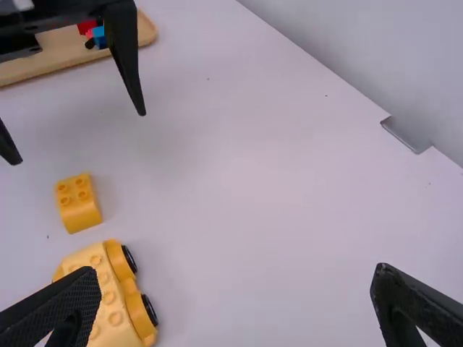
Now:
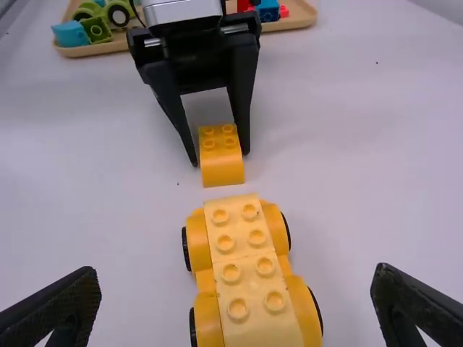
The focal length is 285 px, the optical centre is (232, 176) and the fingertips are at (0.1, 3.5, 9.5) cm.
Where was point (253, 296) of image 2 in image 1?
[102, 319]
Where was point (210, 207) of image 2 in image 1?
[66, 264]
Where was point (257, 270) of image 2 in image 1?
[104, 301]
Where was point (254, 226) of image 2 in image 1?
[98, 270]
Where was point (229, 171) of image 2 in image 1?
[87, 217]
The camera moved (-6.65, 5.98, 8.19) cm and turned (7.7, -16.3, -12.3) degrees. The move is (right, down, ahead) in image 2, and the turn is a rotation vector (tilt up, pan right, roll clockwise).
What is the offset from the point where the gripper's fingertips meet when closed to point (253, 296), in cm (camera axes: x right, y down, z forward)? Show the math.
In image 1: (102, 319)
Lens distortion: small
Corrected for the turn = (102, 319) rotated by (-7.7, 16.3, 12.3) degrees = (155, 330)
Parallax in x = 155 - 253 = -98 px
Pixels from centre = 155 - 232 = -77 px
Depth = (focal length * move right - pixels from centre * move ahead) / parallax = (285 * (-6.65) - (-77) * 8.19) / (-98) = (-1895.25 - (-630.63)) / (-98) = -1264.62 / (-98) = 12.9 cm
Right of the camera = (x - centre x) * depth / focal length = (253 - 232) * 12.9 / 285 = 1.0 cm
Down from the camera = (y - centre y) * depth / focal length = (296 - 176) * 12.9 / 285 = 5.4 cm
Offset = (right, down, depth) - fingertips = (1.0, 5.4, 12.9) - (0.1, 3.5, 9.5) = (0.9, 1.9, 3.4) cm
Is that point where the fingertips would close? no
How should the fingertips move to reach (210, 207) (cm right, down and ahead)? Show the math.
In image 1: (66, 264)
Lens distortion: small
Corrected for the turn = (66, 264) rotated by (-7.7, 16.3, 12.3) degrees = (140, 267)
Parallax in x = 140 - 210 = -70 px
Pixels from centre = 140 - 232 = -92 px
Depth = (focal length * move right - pixels from centre * move ahead) / parallax = (285 * (-6.65) - (-92) * 8.19) / (-70) = (-1895.25 - (-753.48)) / (-70) = -1141.77 / (-70) = 16.3 cm
Right of the camera = (x - centre x) * depth / focal length = (210 - 232) * 16.3 / 285 = -1.3 cm
Down from the camera = (y - centre y) * depth / focal length = (207 - 176) * 16.3 / 285 = 1.8 cm
Offset = (right, down, depth) - fingertips = (-1.3, 1.8, 16.3) - (0.1, 3.5, 9.5) = (-1.4, -1.7, 6.8) cm
Is that point where the fingertips would close? no
